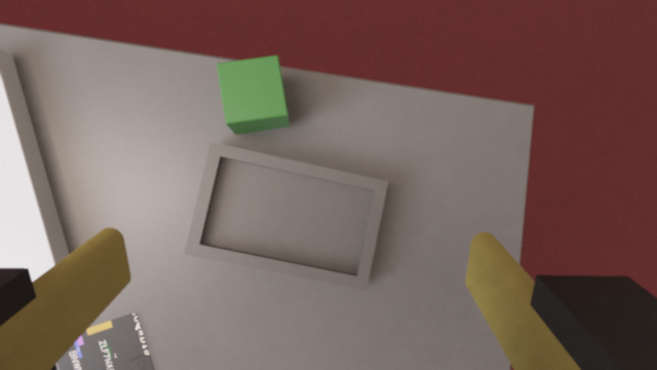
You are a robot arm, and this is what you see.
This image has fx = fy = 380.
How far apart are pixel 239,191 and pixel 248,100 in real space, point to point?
6.1cm
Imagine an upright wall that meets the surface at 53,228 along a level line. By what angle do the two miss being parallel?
0 degrees
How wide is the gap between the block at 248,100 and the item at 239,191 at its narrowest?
1.0cm
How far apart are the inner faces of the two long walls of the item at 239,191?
5.7cm
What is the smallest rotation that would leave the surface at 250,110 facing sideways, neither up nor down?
90 degrees
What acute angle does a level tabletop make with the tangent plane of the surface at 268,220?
0 degrees
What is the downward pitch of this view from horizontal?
84 degrees
